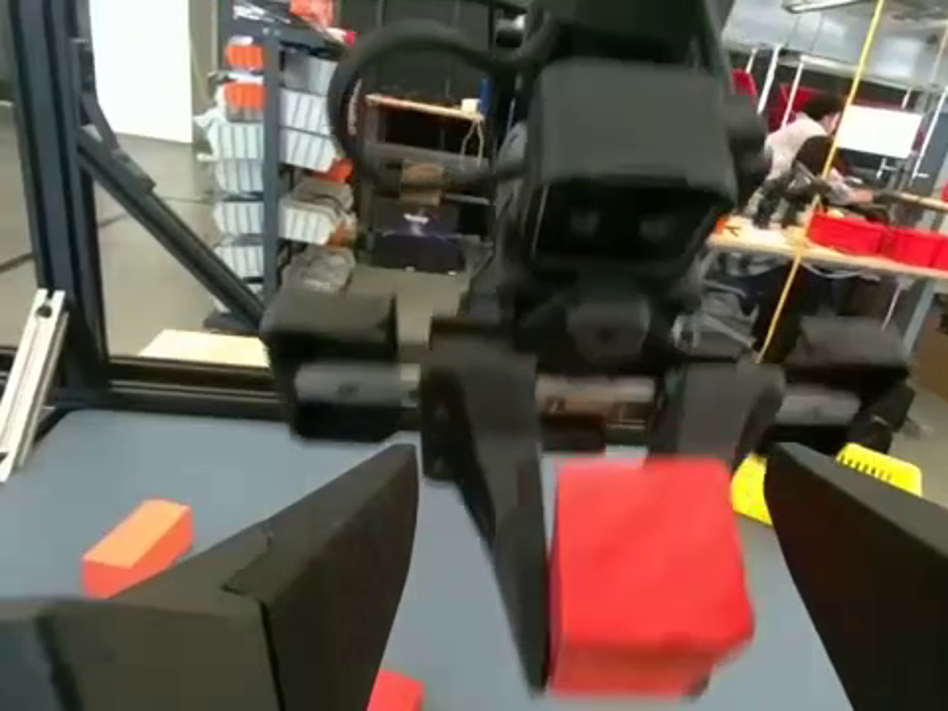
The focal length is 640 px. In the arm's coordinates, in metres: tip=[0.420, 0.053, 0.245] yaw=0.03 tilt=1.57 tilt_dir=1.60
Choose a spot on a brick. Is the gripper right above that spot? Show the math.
Brick: pixel (648, 569)
Where the gripper would land: (591, 467)
Offset right in the image ~ 0.009 m
Offset up in the image ~ -0.014 m
Image right, in the arm's axes = (cos(yaw), sin(yaw)) = (cos(0.03), sin(0.03)) = (1.000, 0.030)
Image up, in the arm's axes = (-sin(yaw), cos(yaw)) = (-0.030, 1.000)
Move = offset right * image right + offset up * image up = 0.009 * (1.000, 0.030) + (-0.014) * (-0.030, 1.000) = (0.009, -0.014) m
Target = tip + move = (0.420, 0.053) + (0.009, -0.014) = (0.429, 0.039) m
Distance to move = sqrt(0.009**2 + (-0.014)**2) = 0.017 m
Lined up (within 0.02 m)? 0.017 < 0.02, so yes
